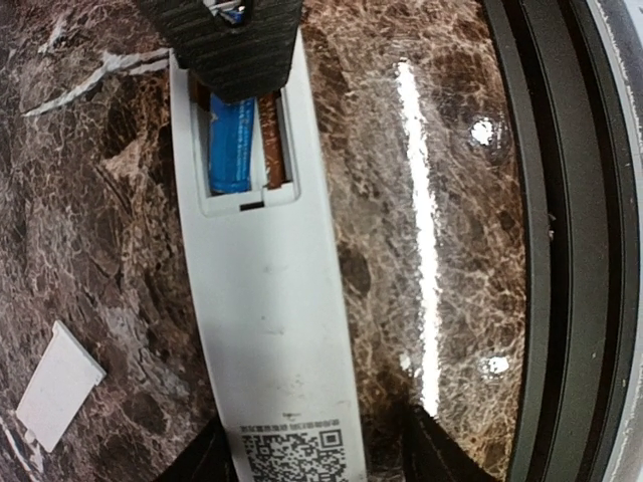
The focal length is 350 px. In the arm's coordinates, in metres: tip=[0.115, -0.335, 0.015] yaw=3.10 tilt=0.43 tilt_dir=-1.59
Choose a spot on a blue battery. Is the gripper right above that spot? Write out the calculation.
Blue battery: pixel (233, 119)
Spot straight below the gripper: (321, 424)
Gap right in the image ≈ -0.018 m
Gap up in the image ≈ 0.081 m
Image right, in the arm's axes = (cos(yaw), sin(yaw)) = (cos(3.10), sin(3.10)) = (-0.999, 0.042)
Image up, in the arm's axes = (-sin(yaw), cos(yaw)) = (-0.042, -0.999)
Move = gap right × image right + gap up × image up = -0.018 × (-0.999, 0.042) + 0.081 × (-0.042, -0.999) = (0.015, -0.082) m
Target = tip + move = (0.115, -0.335) + (0.015, -0.082) = (0.130, -0.417) m
Length of the move = √(0.015² + (-0.082)²) = 0.083 m
Lined up (within 0.02 m)? 0.083 ≥ 0.02, so no
